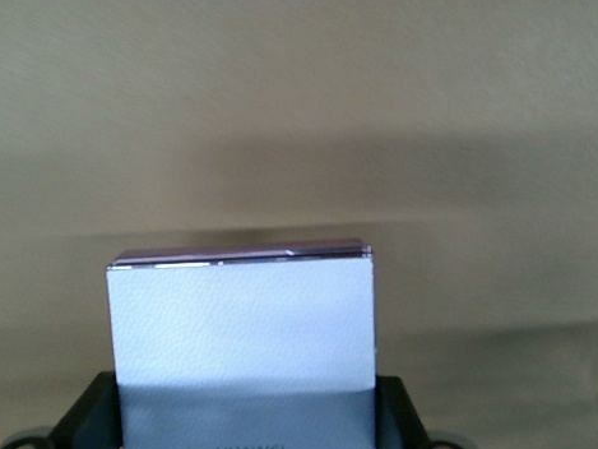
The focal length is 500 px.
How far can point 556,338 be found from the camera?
22.5cm

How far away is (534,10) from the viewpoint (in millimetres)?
193

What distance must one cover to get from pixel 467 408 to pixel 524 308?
54 millimetres

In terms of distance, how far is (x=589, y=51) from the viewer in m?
0.198

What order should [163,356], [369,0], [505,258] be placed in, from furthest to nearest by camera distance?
1. [505,258]
2. [369,0]
3. [163,356]

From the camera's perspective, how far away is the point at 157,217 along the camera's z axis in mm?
199

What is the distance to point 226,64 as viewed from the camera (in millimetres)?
188

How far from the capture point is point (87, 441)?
124mm

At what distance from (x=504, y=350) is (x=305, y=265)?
13.7 centimetres

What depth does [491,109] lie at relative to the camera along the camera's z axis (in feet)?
0.656

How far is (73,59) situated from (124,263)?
0.319 ft

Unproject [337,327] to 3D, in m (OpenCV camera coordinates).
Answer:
(0.010, 0.028, 0.134)

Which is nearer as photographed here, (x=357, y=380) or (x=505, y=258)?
(x=357, y=380)

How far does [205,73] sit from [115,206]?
6.4 cm

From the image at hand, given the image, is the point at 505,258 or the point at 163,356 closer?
the point at 163,356

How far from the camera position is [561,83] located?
0.200 m

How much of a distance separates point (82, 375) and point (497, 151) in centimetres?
20.0

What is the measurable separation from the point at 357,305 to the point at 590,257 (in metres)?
0.140

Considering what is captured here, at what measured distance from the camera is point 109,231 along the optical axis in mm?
199

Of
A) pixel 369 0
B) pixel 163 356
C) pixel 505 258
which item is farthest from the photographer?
pixel 505 258

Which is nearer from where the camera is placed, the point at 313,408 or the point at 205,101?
the point at 313,408

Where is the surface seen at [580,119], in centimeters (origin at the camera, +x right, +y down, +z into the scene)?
(11.6, -4.3, 20.3)

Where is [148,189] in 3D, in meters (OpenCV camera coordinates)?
(-0.060, -0.014, 0.196)
